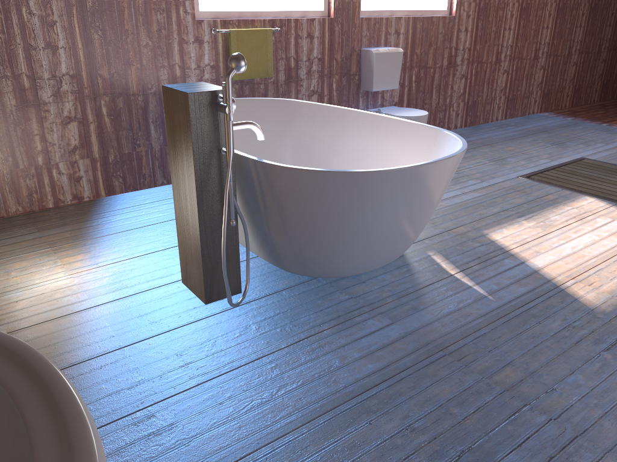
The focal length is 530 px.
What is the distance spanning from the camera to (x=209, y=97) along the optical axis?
2.14 meters

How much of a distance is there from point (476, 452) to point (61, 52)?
324cm

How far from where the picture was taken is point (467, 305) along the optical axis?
245cm

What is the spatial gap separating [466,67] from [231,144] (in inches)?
168

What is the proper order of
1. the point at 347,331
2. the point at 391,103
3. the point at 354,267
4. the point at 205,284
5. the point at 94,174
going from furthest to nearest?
the point at 391,103 > the point at 94,174 > the point at 354,267 > the point at 205,284 > the point at 347,331

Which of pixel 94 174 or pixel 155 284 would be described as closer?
pixel 155 284

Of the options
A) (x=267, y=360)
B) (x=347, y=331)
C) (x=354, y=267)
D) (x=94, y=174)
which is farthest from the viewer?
(x=94, y=174)

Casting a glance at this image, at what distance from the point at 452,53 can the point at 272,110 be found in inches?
103

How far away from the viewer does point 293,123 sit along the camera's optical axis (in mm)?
3743

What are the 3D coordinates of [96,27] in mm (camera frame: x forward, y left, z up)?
(3438, 1367, 1308)

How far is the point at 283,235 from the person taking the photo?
97.3 inches

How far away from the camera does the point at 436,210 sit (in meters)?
3.58

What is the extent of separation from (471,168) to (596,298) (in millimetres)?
2143

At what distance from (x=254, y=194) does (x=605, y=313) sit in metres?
1.67

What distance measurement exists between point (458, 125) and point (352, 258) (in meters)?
3.91

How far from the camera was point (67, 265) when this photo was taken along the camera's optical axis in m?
2.81

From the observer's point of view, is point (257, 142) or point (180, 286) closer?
point (180, 286)

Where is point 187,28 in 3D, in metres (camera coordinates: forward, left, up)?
(3.79, 0.86, 1.44)

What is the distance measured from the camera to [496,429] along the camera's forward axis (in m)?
1.74

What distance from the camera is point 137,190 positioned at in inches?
156

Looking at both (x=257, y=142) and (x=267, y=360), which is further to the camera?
(x=257, y=142)

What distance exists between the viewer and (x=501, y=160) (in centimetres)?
471

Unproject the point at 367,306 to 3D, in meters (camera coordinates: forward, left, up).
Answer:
(2.44, -0.27, -0.35)
